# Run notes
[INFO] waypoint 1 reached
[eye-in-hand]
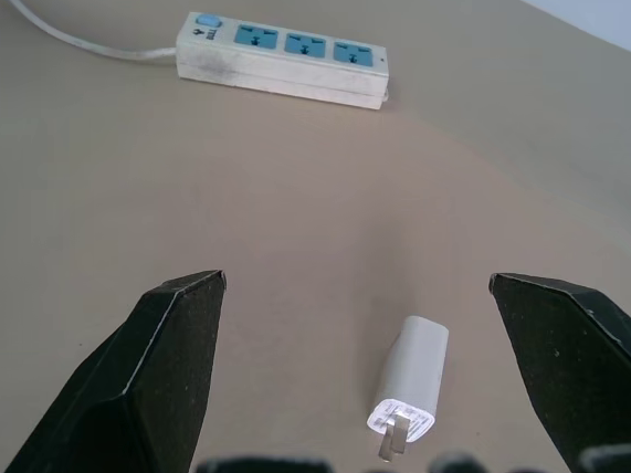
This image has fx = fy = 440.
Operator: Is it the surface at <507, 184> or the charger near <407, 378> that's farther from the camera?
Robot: surface at <507, 184>
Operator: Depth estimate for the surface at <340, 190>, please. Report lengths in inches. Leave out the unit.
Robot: 12.6
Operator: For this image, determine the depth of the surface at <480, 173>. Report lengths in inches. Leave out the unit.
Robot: 14.3
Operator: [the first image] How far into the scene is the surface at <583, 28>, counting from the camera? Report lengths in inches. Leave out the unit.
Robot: 22.7
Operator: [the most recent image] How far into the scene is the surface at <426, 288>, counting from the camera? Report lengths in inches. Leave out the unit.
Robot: 10.8
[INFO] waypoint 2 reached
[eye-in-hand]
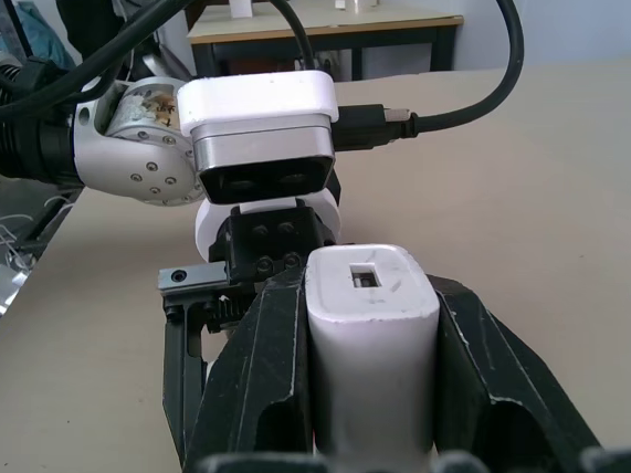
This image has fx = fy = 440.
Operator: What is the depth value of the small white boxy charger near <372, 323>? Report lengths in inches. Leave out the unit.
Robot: 2.6
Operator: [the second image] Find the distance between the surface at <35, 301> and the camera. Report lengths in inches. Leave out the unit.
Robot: 9.9
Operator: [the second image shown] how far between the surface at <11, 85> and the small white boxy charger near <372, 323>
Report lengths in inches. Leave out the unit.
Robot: 9.0
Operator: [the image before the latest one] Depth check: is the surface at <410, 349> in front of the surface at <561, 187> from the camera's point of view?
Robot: Yes
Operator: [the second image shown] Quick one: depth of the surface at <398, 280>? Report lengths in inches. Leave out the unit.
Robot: 3.1
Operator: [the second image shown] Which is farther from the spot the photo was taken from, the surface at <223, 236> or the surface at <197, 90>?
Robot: surface at <223, 236>
